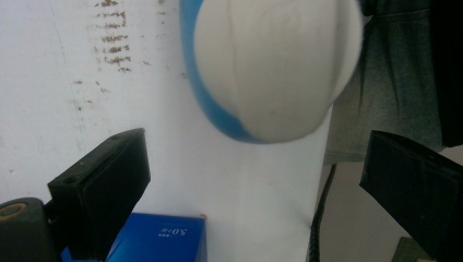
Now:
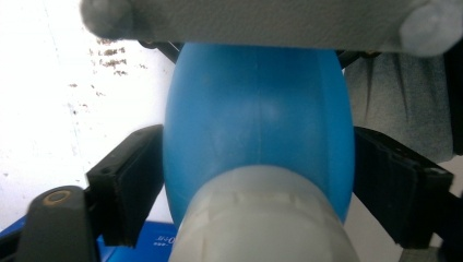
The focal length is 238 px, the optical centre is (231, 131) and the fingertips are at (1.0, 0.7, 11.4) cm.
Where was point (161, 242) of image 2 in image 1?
[165, 234]
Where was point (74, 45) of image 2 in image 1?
[79, 43]
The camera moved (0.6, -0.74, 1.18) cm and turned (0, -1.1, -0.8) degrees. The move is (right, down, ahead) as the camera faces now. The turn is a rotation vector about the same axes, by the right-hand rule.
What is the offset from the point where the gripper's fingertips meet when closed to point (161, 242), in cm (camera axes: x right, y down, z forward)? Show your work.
Same point in image 1: (165, 234)
Lens distortion: small
Without the rotation = (165, 234) rotated by (0, 1.1, 0.8) degrees = (168, 233)
Disparity in y = 233 − 242 = -9 px, too small to triangulate
Estimated depth ≈ 28.6 cm
Right of the camera ≈ -8.6 cm
Down from the camera ≈ 13.5 cm
From the fingertips = (right, down, depth) − fingertips = (-8.6, 13.5, 28.6) − (1.0, 0.7, 11.4) = (-9.6, 12.8, 17.2) cm
If I closed now, would that point be between the fingertips? no
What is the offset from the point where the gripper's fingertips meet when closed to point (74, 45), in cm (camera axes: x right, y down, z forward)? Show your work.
Same point in image 1: (79, 43)
Lens distortion: small, but the parallax is too slight for a reliable depth
Estimated depth ≈ 24.6 cm
Right of the camera ≈ -16.4 cm
Down from the camera ≈ -9.0 cm
From the fingertips = (right, down, depth) − fingertips = (-16.4, -9.0, 24.6) − (1.0, 0.7, 11.4) = (-17.4, -9.7, 13.2) cm
If I closed now, would that point be between the fingertips? no
